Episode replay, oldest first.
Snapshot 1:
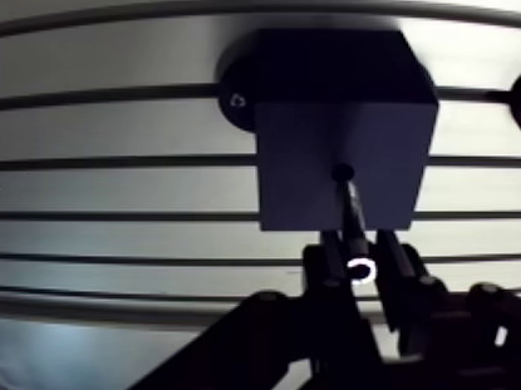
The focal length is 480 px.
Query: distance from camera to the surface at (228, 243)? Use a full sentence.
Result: Relative to the camera, the surface at (228, 243) sits at a depth of 34.9 cm.
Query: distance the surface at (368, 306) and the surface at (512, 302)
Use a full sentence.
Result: The Euclidean distance from the surface at (368, 306) to the surface at (512, 302) measures 29.0 cm.
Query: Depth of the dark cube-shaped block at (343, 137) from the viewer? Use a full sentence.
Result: The camera is separated from the dark cube-shaped block at (343, 137) by 19.5 cm.
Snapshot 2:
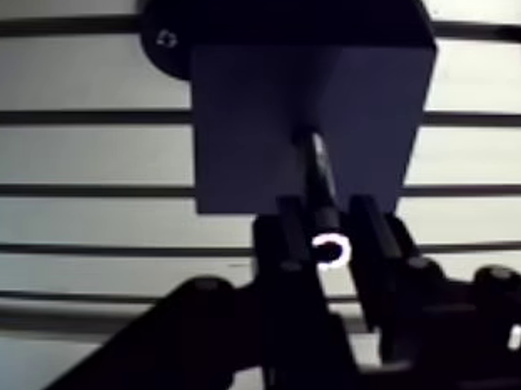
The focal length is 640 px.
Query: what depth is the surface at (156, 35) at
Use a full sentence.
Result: Along the camera's viewing axis, the surface at (156, 35) is 24.3 cm out.
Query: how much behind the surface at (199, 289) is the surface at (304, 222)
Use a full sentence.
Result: Along the depth axis, the surface at (304, 222) lies beyond the surface at (199, 289) by 3.4 cm.
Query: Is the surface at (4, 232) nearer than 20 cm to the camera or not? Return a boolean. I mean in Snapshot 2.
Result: False
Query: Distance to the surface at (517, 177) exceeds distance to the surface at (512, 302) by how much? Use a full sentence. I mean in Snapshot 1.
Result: The extra depth of the surface at (517, 177) over the surface at (512, 302) is 17.5 cm.
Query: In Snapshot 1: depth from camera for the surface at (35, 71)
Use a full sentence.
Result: The distance from the camera to the surface at (35, 71) comes out to 25.1 cm.
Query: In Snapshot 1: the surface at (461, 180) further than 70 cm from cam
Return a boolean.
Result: False
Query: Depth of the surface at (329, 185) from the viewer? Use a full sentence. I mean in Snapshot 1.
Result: Measured from the camera, the surface at (329, 185) is 21.3 cm away.
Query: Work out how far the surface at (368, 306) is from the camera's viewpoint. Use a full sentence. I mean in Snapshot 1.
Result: The distance from the camera to the surface at (368, 306) comes out to 40.2 cm.
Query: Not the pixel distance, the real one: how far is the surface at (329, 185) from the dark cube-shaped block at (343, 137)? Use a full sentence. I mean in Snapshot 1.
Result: The distance of the surface at (329, 185) from the dark cube-shaped block at (343, 137) is about 2.7 cm.
